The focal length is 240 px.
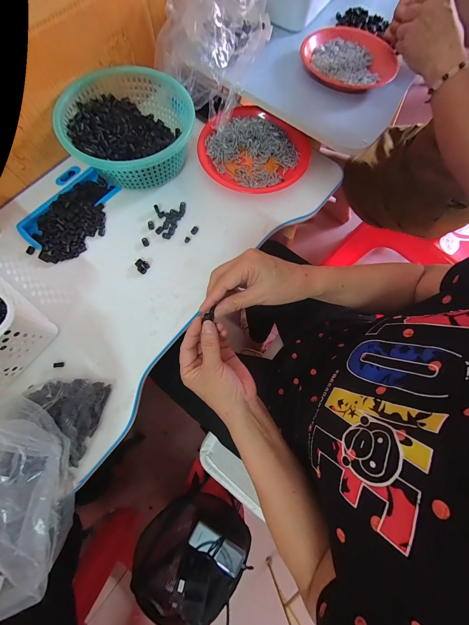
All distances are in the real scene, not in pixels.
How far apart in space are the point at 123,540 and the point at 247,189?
1.138 metres

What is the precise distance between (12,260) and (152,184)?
0.305 metres

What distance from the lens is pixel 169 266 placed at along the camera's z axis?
44.8 cm

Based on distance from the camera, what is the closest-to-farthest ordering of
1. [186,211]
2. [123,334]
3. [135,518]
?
1. [123,334]
2. [186,211]
3. [135,518]

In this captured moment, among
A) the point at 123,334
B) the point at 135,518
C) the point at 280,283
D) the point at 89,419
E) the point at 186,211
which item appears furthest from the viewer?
the point at 135,518

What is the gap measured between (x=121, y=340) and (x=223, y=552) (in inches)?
21.03

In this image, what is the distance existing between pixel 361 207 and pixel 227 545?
927mm

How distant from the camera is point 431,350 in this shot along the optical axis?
0.677 feet

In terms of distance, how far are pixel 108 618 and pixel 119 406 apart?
0.967m

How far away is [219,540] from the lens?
54.4 cm

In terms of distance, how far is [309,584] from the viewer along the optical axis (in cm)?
25.9

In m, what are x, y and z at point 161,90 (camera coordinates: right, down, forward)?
(-0.153, -0.461, 0.498)

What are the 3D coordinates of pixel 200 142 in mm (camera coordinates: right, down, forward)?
(-72, -358, 505)

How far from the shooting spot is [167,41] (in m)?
0.504

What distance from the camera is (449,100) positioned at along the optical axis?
0.389 m

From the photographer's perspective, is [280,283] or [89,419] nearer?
[280,283]

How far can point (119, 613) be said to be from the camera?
80.0 centimetres

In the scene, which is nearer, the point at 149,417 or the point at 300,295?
the point at 300,295

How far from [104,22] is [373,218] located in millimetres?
743

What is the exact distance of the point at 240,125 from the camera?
509 millimetres

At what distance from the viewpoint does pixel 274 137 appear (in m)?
0.509

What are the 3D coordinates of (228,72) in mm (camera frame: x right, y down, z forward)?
(-13, -480, 478)

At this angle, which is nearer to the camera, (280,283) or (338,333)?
(280,283)
